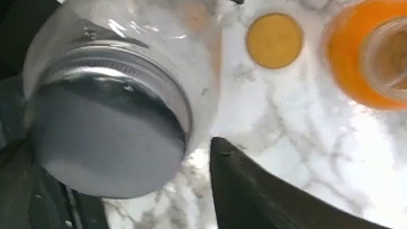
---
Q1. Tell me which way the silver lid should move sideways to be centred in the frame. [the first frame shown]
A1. right

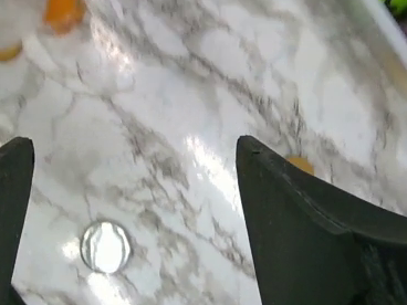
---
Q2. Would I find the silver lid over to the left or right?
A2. left

